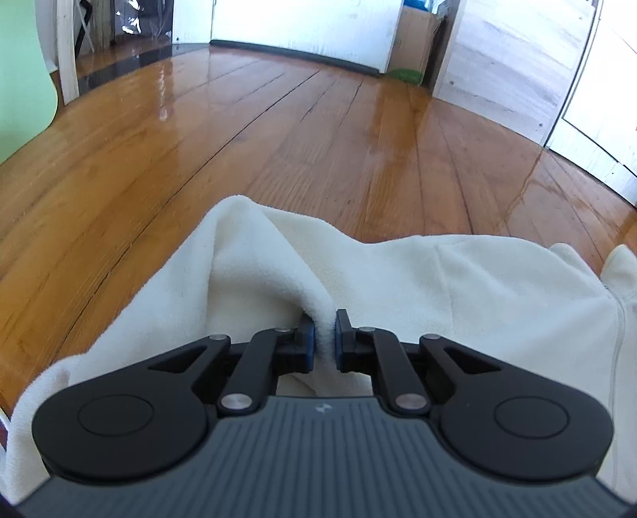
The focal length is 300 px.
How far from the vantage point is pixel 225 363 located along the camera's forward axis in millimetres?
80

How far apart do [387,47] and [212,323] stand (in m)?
0.917

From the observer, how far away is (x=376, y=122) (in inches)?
17.96

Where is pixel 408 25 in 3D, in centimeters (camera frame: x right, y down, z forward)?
(26.0, -69.9, 64.7)

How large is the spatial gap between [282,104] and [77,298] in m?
0.421

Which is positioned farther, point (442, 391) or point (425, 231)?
point (425, 231)

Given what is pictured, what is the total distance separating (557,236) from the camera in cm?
33.7

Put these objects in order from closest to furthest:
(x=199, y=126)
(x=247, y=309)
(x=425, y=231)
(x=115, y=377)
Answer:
(x=115, y=377) < (x=247, y=309) < (x=425, y=231) < (x=199, y=126)

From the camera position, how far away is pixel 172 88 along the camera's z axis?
46.0cm

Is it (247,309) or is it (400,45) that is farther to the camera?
(400,45)

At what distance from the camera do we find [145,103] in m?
0.401

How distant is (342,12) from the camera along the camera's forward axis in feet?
2.170

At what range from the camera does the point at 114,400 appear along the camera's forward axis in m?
0.050

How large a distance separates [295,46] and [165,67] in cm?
42.6

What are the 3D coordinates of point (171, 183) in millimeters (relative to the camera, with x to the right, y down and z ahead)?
(-150, -76, 260)

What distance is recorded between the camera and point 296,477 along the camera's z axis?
0.039 m

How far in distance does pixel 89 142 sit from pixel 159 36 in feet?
3.864

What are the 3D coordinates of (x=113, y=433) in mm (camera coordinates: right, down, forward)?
(-43, 36, 41)

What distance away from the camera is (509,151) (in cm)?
55.5

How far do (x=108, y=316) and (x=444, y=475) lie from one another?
0.207 meters

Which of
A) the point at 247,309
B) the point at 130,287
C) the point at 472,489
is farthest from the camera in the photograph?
the point at 130,287

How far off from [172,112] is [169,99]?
0.072 m
